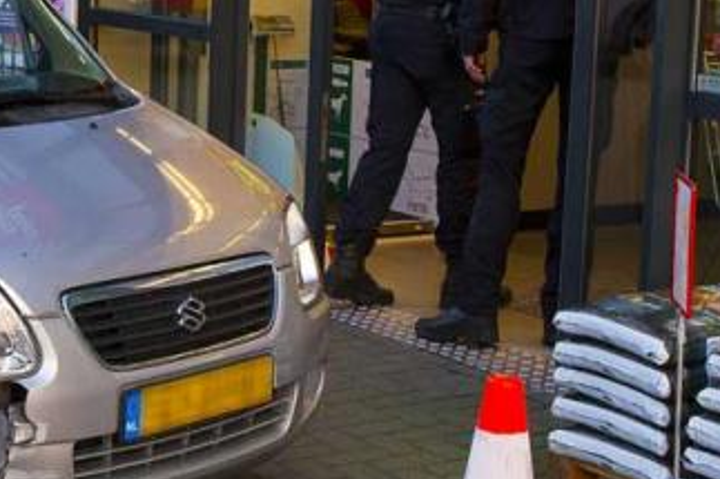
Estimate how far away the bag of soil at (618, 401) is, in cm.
568.4
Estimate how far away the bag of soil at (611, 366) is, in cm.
560.9
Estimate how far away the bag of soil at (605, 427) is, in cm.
568.8
